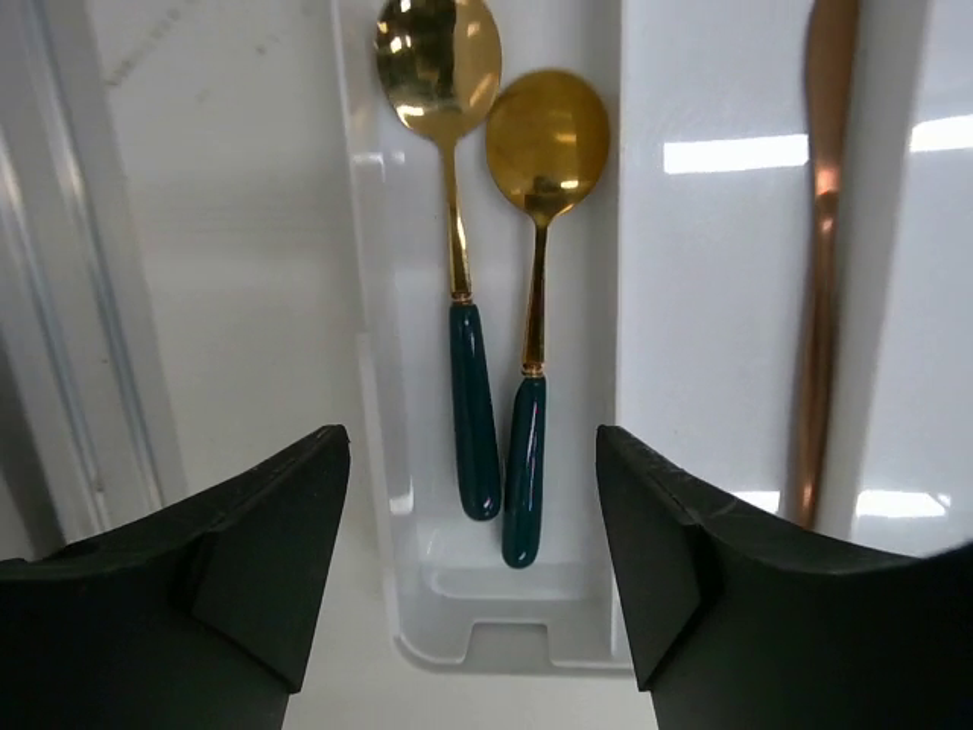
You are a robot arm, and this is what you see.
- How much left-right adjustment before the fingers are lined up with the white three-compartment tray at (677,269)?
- Best guess: 7.2 cm right.
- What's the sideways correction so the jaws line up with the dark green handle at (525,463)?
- Just about 1.9 cm right.
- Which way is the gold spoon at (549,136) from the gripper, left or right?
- That's right.
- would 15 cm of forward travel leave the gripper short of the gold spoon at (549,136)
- no
